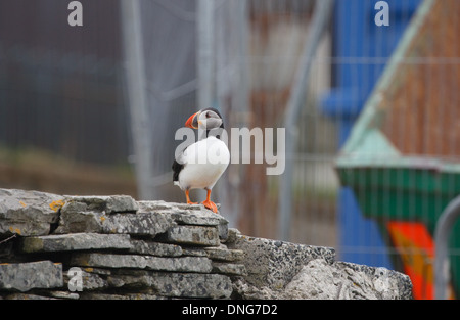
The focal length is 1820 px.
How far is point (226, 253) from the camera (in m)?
8.617
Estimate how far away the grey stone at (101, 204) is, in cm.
812.5
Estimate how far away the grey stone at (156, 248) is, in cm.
821.1
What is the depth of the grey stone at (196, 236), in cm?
852.3
